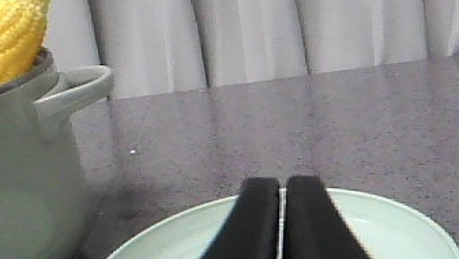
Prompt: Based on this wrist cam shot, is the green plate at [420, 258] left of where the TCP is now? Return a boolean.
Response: False

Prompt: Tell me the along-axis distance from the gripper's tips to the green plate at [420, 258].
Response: 7.8 inches from the fingertips.

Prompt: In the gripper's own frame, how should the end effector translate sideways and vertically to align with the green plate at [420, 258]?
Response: Shift 3.1 inches right and 6.1 inches down.

